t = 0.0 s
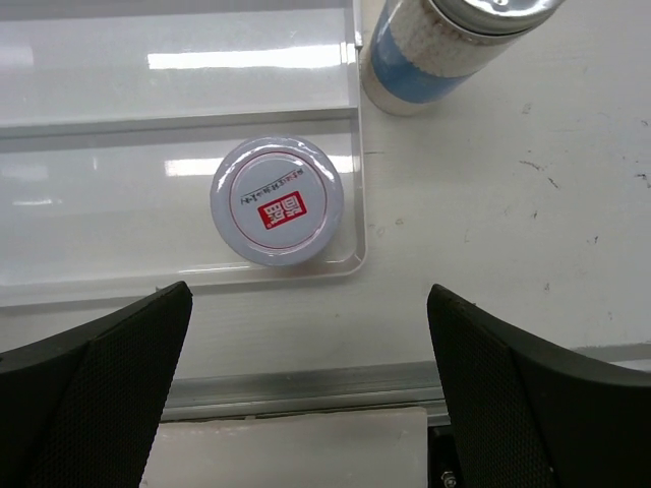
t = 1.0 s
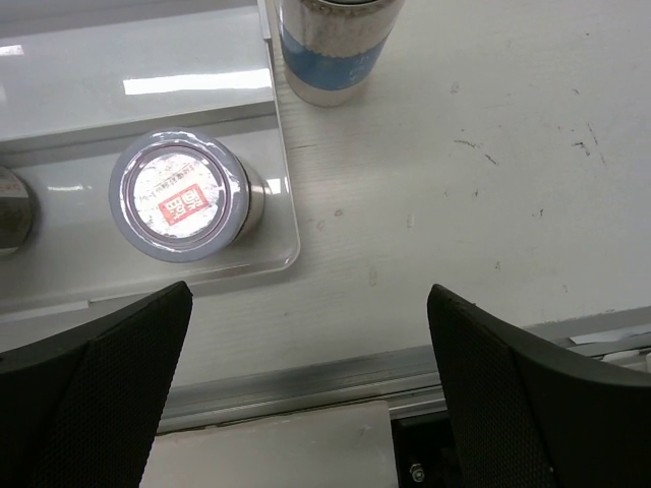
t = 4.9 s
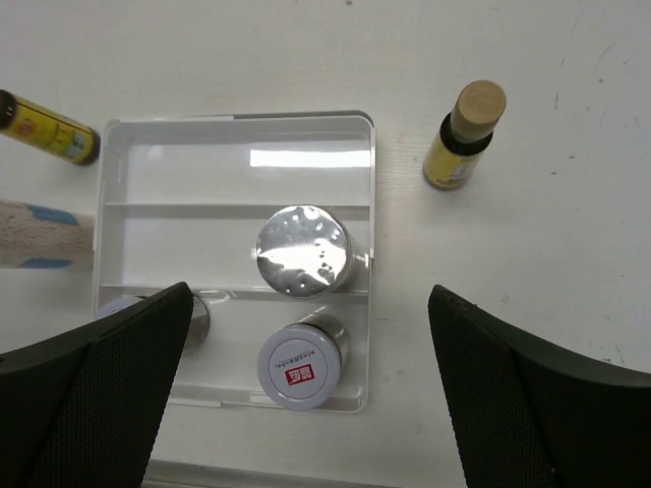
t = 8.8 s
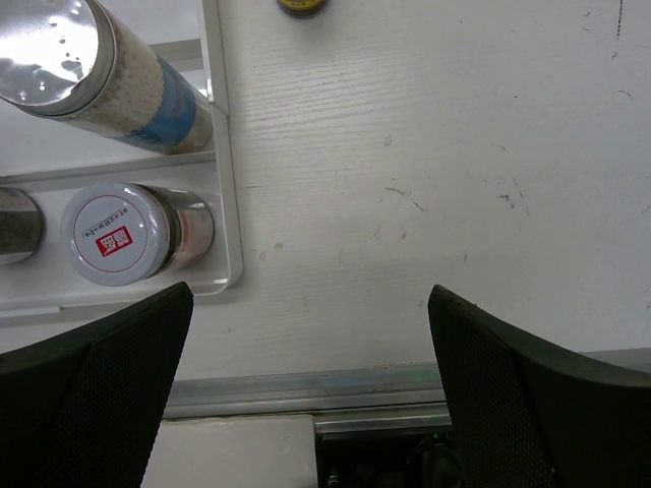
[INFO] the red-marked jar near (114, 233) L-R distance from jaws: Left 116 mm.
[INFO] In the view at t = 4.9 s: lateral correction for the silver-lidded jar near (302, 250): Left 8 mm.
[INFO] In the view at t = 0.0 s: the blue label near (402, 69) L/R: Right.
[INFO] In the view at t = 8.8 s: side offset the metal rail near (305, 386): Left 11 mm.
